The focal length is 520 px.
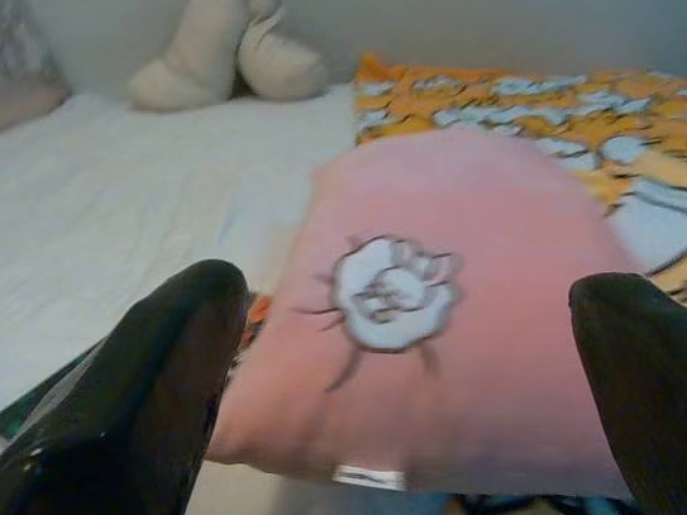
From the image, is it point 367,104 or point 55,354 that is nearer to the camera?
point 55,354

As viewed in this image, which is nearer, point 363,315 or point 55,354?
point 363,315

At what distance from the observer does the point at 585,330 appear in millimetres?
95

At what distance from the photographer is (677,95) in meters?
0.974

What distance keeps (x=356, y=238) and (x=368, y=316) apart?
66 mm

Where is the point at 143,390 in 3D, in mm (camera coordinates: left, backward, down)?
(24, -62, 16)

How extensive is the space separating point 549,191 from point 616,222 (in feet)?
0.432

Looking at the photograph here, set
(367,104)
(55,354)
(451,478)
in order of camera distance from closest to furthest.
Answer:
(451,478) < (55,354) < (367,104)

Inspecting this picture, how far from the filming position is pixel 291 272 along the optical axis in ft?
1.015

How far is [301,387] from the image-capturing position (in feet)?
0.793

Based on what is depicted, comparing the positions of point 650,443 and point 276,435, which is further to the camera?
point 276,435

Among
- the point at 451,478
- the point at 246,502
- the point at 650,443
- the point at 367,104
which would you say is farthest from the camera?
the point at 367,104

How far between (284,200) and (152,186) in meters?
0.222

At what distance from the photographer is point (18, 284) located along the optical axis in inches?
21.50

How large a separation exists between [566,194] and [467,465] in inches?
8.13

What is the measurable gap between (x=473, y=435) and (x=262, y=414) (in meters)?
0.096

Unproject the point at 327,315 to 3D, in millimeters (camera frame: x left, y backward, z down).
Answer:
(8, -265, 30)

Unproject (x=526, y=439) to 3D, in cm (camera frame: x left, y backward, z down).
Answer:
(-8.1, -22.3, 8.0)

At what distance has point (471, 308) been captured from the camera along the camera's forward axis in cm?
25.7

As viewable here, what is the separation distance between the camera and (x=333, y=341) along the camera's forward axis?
25.4 centimetres

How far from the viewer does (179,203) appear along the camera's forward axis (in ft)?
2.310

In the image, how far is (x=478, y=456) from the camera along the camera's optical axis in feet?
0.735

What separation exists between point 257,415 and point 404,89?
1.040 metres
